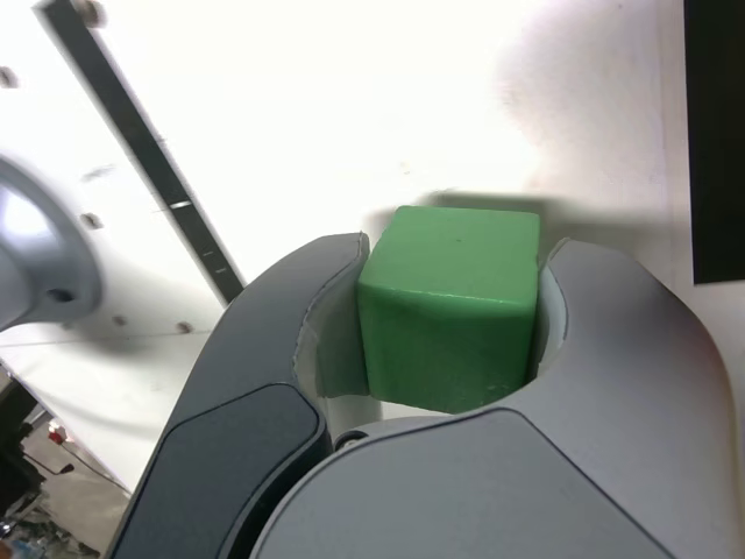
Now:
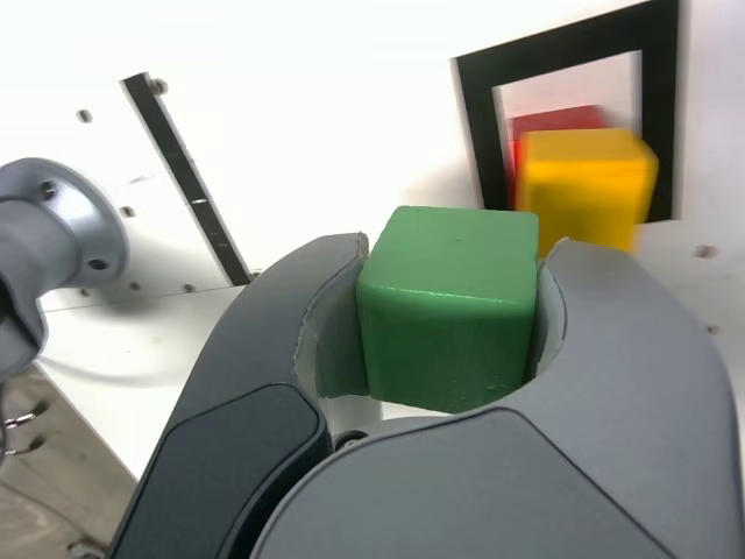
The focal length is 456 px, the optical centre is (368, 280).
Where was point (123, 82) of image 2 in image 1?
[43, 10]
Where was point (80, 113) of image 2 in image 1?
[1, 74]
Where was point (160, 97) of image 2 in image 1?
[96, 31]
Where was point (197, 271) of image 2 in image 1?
[193, 306]
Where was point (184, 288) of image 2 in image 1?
[180, 327]
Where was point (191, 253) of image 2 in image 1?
[182, 281]
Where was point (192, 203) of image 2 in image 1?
[172, 207]
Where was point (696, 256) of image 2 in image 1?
out of view
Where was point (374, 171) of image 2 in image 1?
[466, 142]
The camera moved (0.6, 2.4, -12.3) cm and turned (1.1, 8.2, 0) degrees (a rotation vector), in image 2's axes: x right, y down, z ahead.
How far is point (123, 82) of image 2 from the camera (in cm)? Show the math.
Match in image 1: (43, 10)
Lens distortion: small
Corrected for the turn = (43, 10) rotated by (-1.1, -8.2, 0) degrees = (-62, -11)
Disparity in x = -62 - 123 = -185 px
Pixels from centre = -62 - 368 = -430 px
Depth = (focal length · move right - pixels from centre · move ahead) / disparity = (456 · 0.6 - (-430) · (-12.3)) / (-185) = (273.6 - 5289) / (-185) = -5015.4 / (-185) = 27.1 cm
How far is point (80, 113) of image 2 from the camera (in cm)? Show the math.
Match in image 1: (1, 74)
Lens distortion: small
Corrected for the turn = (1, 74) rotated by (-1.1, -8.2, 0) degrees = (-117, 56)
Disparity in x = -117 - 80 = -197 px
Pixels from centre = -117 - 368 = -485 px
Depth = (focal length · move right - pixels from centre · move ahead) / disparity = (456 · 0.6 - (-485) · (-12.3)) / (-197) = (273.6 - 5965.5) / (-197) = -5691.9 / (-197) = 28.9 cm
